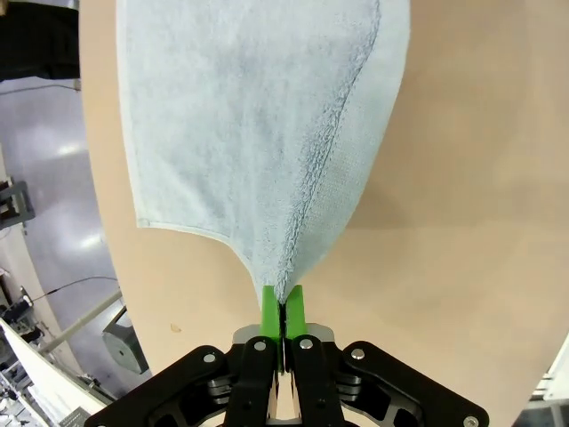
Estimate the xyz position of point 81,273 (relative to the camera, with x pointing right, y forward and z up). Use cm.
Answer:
(-154.9, 212.5, -40.5)

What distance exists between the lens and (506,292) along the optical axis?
247mm

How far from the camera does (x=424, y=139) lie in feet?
0.766

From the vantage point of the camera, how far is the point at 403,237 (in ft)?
0.881

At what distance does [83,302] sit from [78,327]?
2.836ft

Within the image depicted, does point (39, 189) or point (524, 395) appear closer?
point (524, 395)

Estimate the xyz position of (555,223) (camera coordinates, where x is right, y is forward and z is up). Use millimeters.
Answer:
(238, 210, -3)

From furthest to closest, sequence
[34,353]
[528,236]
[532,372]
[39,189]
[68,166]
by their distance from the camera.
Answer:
[39,189] > [68,166] > [34,353] > [532,372] > [528,236]

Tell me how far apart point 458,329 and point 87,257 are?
2338 millimetres

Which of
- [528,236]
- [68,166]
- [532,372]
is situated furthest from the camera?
[68,166]

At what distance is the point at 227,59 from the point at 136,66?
114 mm

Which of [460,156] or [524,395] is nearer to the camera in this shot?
[460,156]

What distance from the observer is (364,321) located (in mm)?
313

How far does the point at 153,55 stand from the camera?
280mm

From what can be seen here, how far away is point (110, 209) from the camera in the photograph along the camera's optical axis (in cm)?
39.3

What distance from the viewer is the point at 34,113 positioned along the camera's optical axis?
5.697ft

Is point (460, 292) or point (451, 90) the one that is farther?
point (460, 292)

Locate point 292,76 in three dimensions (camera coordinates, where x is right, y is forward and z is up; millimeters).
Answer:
(7, 245, 117)

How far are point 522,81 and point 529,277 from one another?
0.571 ft

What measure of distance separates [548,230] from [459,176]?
0.103 meters

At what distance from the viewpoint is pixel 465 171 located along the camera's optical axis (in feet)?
0.753

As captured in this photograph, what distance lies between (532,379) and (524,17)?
14.70 inches

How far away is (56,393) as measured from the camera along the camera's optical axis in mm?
1034
